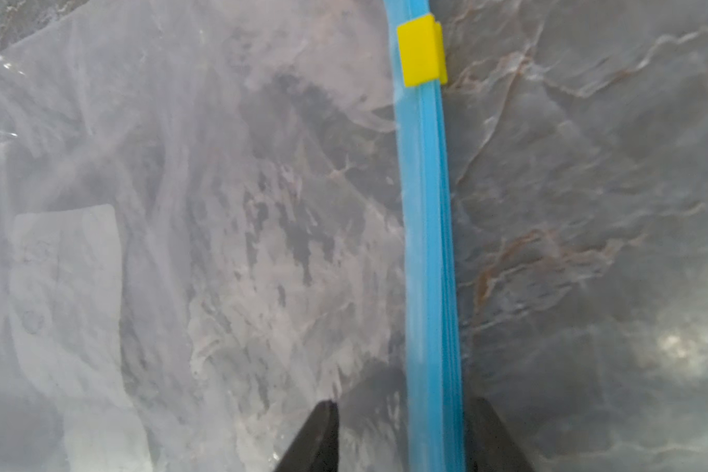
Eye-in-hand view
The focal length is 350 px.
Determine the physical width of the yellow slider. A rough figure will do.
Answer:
About 11 mm
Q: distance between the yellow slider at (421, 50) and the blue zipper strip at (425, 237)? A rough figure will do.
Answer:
About 44 mm
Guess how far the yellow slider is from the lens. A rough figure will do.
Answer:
About 86 mm
